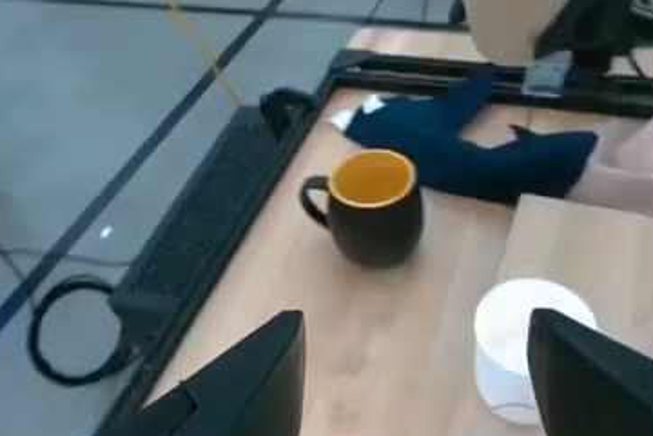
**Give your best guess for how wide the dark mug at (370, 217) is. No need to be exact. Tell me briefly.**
Approximately 0.10 m.

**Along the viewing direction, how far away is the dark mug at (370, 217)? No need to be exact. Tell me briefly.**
About 0.58 m from the camera.

